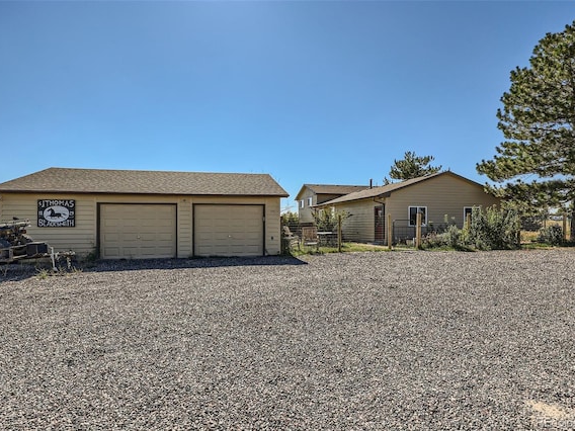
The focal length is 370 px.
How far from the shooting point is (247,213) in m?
13.1

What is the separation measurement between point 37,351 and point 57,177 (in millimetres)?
10882

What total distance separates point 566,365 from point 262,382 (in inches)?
111

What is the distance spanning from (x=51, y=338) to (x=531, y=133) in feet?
64.5

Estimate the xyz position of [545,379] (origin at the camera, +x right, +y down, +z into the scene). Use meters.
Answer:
(2.18, 1.39, 3.16)

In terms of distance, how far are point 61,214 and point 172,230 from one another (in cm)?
350

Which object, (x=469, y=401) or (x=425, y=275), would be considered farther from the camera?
(x=425, y=275)

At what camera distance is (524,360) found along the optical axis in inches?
141

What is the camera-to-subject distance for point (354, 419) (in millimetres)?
2510

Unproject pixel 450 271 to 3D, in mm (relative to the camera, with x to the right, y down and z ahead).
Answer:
(4079, 1403, 9269)

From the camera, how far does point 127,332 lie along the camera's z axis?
14.4 feet

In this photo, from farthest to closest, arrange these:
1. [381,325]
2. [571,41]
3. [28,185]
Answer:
[571,41]
[28,185]
[381,325]

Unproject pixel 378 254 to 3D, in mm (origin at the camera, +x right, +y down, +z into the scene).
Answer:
(3294, 1420, 13451)

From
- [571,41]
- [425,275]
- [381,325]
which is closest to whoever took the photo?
[381,325]

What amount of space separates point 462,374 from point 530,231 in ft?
81.0

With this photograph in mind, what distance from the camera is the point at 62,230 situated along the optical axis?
11.6 meters

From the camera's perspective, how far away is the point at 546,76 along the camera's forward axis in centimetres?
1588

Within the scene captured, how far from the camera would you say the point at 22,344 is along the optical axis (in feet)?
13.1

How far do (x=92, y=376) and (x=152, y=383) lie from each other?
23.1 inches

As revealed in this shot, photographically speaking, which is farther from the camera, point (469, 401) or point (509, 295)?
point (509, 295)

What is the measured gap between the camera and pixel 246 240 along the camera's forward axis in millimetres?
13104

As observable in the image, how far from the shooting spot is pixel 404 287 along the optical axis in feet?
23.6
